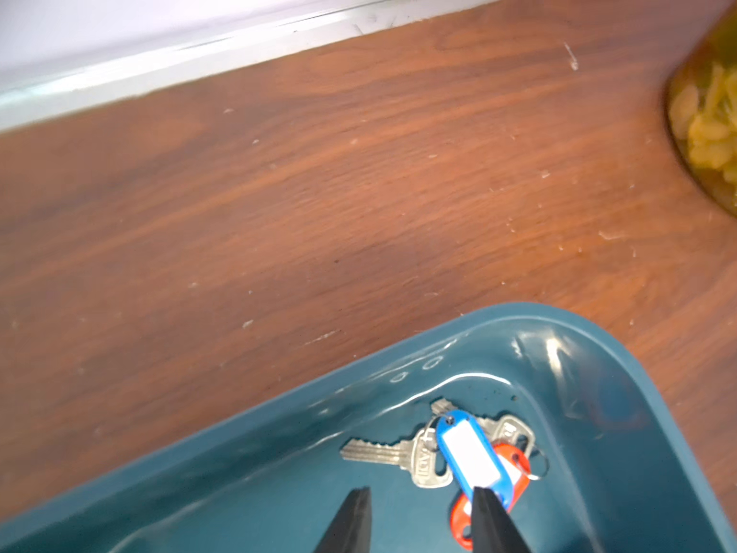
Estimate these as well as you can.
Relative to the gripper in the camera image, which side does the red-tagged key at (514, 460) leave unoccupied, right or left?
Left
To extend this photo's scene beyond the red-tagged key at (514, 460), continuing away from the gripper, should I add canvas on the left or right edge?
Right
